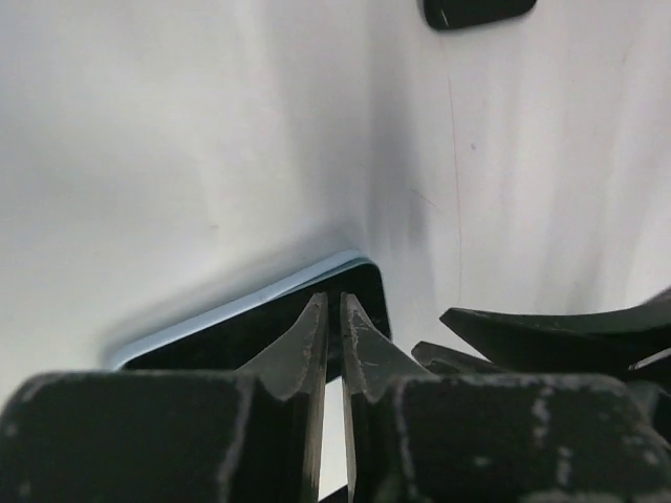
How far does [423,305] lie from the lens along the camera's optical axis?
0.29m

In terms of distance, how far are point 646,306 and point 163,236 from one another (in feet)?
0.75

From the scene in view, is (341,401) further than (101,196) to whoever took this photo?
Yes

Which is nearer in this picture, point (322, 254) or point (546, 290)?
point (322, 254)

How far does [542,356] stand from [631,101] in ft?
0.78

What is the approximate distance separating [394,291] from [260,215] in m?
0.11

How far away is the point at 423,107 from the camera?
0.757 feet

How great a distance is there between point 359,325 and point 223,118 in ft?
0.40

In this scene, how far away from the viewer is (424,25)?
21.3 cm

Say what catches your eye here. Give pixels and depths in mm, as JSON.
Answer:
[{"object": "case", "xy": [252, 315], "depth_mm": 214}]

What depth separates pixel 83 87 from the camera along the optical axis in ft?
0.51

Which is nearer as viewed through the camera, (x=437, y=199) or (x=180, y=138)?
(x=180, y=138)

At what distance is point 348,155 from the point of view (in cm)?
21.9

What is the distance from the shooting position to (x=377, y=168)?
9.11 inches

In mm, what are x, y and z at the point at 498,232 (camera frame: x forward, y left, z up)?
(301, -117, 17)

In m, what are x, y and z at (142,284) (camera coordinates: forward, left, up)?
(0.192, 0.093, -0.014)

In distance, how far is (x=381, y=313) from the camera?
25.3 centimetres

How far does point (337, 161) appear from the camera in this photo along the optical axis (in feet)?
0.71
